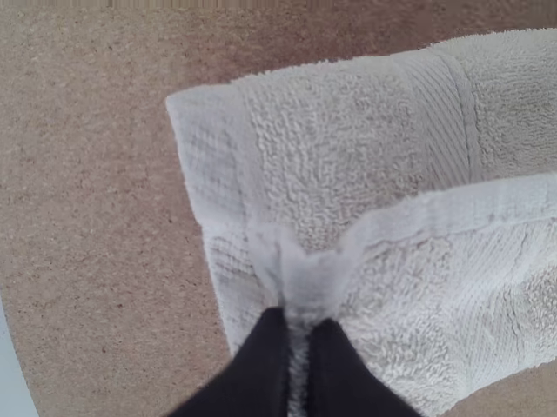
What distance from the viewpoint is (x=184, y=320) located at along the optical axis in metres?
0.172

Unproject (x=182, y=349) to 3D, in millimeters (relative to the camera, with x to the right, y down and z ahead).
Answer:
(-45, 51, 174)

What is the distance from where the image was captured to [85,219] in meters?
0.163

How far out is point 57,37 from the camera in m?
0.150

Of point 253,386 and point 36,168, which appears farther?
point 36,168

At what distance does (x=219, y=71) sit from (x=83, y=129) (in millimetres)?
55

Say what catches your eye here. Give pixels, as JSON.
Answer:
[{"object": "hem", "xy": [452, 209]}]

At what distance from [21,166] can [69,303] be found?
2.29 inches

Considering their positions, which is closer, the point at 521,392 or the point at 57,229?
the point at 57,229

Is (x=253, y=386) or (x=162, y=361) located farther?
(x=162, y=361)

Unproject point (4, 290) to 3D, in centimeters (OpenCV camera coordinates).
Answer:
(-12.6, 3.1, 16.4)

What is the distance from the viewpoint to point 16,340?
0.553 ft

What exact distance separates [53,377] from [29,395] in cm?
2.3

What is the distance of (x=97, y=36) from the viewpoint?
15.2cm

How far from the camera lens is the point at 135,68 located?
15.5 cm

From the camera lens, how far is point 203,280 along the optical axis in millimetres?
170

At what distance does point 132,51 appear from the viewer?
154mm

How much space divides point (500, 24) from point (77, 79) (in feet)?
0.542
